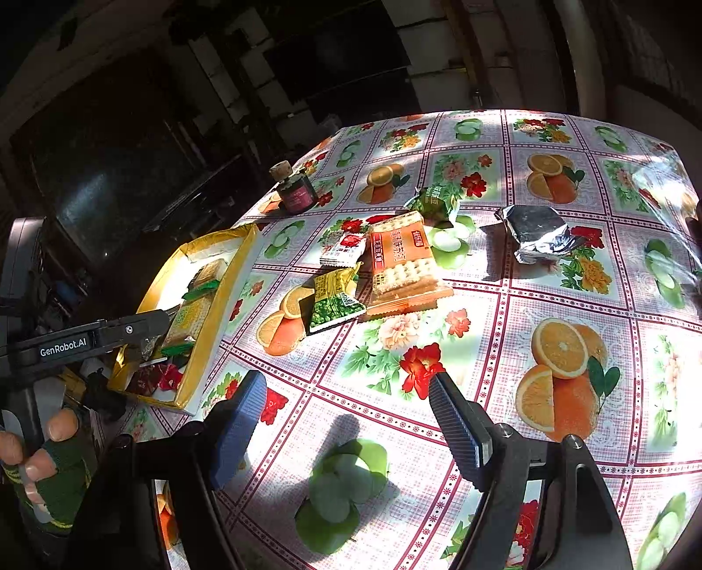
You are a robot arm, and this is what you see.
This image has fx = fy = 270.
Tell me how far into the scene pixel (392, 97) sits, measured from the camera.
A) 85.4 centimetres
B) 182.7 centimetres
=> B
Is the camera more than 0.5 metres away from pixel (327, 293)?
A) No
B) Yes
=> A
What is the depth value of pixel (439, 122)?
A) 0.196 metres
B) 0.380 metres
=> B
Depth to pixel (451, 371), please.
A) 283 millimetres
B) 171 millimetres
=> B
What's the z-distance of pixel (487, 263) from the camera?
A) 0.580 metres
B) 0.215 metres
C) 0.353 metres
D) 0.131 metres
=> B
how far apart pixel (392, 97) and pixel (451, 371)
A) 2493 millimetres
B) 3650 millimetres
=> A
